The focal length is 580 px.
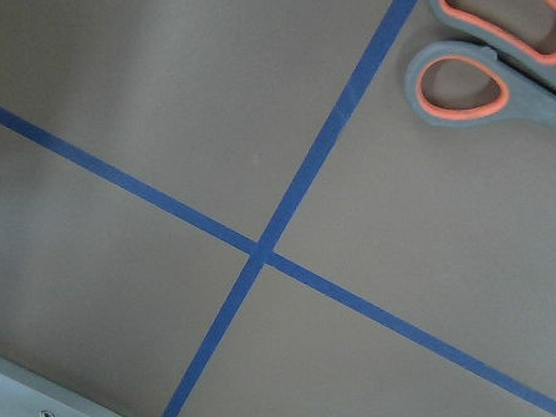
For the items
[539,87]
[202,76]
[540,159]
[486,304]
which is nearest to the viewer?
[539,87]

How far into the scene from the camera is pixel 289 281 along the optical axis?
35.0cm

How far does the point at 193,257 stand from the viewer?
0.36 meters

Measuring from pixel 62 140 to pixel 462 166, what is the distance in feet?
0.73

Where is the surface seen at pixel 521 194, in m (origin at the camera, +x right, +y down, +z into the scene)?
(0.127, -0.007, 0.295)

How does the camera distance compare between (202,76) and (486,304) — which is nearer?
(202,76)

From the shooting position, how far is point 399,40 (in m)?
0.28

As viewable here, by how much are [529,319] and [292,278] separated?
14.1 centimetres

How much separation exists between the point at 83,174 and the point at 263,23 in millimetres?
141

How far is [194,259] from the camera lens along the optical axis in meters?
0.36

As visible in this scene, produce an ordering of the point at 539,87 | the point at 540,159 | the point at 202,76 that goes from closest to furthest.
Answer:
1. the point at 539,87
2. the point at 540,159
3. the point at 202,76

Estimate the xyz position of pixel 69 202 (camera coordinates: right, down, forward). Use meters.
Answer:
(-0.126, -0.003, 0.359)

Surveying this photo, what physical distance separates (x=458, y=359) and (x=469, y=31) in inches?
7.71

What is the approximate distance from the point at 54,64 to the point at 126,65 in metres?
0.04

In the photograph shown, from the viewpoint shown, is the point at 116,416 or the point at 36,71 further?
the point at 116,416

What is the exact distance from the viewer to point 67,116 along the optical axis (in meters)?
0.33

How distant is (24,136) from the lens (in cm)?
34.6

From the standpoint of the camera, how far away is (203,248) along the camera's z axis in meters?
0.35

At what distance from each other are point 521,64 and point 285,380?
0.24m

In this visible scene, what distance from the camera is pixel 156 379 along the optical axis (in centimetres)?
41.0

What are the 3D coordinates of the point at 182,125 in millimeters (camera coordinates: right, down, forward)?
(-52, -45, 321)

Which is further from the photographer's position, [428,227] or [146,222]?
[146,222]

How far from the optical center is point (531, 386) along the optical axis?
13.62 inches
